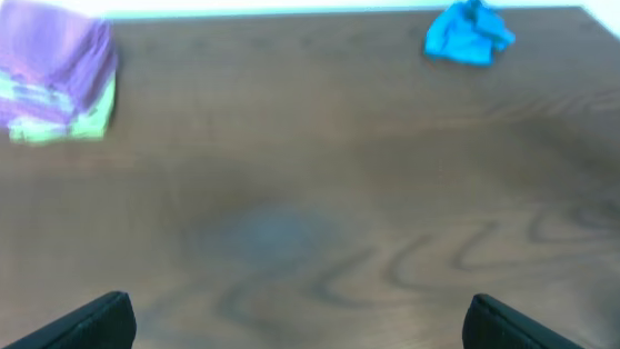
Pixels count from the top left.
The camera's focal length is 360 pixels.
<question>Depth reading at the point at [393, 83]? Use cm. Number only.</question>
<answer>67.0</answer>
<question>Depth reading at the point at [198, 270]? Use cm. Number only.</question>
<answer>42.0</answer>
<question>Depth reading at the point at [308, 335]? Use cm. Number only.</question>
<answer>40.0</answer>
<question>Depth reading at the point at [383, 305]? Use cm. Number only.</question>
<answer>43.4</answer>
<question>Depth reading at the point at [542, 108]? Use cm. Number only.</question>
<answer>70.1</answer>
<question>Depth reading at the point at [195, 127]? Use cm. Number only.</question>
<answer>54.1</answer>
<question>Can you estimate how far the point at [383, 305] is from the point at [491, 238]? Use cm. Number only.</question>
<answer>19.7</answer>
